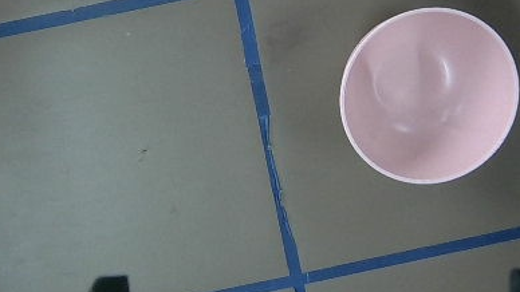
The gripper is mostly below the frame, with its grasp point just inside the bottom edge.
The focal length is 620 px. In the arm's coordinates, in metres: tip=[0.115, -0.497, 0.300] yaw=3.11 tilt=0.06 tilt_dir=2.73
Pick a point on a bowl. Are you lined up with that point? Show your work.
Bowl: at (429, 101)
Spot straight below the gripper: (267, 91)
Offset right in the picture ~ 0.119 m
Offset up in the picture ~ -0.009 m
Picture right, in the arm's axes = (cos(yaw), sin(yaw)) = (cos(3.11), sin(3.11)) = (-1.000, 0.032)
Picture up, in the arm's axes = (-sin(yaw), cos(yaw)) = (-0.032, -1.000)
Move = offset right * picture right + offset up * picture up = 0.119 * (-1.000, 0.032) + (-0.009) * (-0.032, -1.000) = (-0.119, 0.013) m
Goal = tip + move = (0.115, -0.497) + (-0.119, 0.013) = (-0.004, -0.484) m
Length of the move = sqrt((-0.119)**2 + 0.013**2) = 0.120 m
Lined up (within 0.02 m)? 0.120 >= 0.02, so no
